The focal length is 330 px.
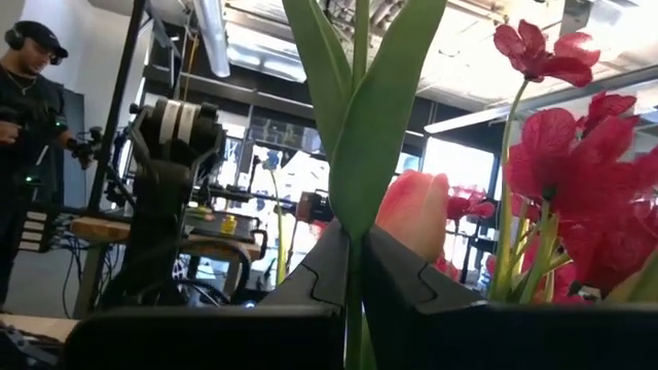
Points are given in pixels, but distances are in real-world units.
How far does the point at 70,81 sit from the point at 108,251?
122.34 inches

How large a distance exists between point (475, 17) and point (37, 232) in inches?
140.30

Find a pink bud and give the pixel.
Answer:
[413,215]

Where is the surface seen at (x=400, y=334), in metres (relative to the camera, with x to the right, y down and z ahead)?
(0.014, 0.029, 0.064)

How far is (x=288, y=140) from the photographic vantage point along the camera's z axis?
476.5cm

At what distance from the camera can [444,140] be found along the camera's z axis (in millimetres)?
4912

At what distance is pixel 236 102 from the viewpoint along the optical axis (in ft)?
15.288

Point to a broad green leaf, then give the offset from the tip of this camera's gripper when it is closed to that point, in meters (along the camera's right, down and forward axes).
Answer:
[365,114], offset (0.001, -0.039, -0.010)

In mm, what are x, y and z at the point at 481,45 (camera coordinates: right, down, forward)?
(1631, -1437, 3489)

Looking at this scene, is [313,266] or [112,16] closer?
[313,266]

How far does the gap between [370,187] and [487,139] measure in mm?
5419

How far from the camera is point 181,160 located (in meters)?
0.359

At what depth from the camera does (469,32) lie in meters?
3.301

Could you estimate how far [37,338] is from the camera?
51.7 centimetres

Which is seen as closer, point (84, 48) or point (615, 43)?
point (615, 43)

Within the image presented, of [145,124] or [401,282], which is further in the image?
[145,124]

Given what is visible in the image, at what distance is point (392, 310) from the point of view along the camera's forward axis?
6.8 centimetres

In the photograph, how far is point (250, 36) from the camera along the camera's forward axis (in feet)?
12.230
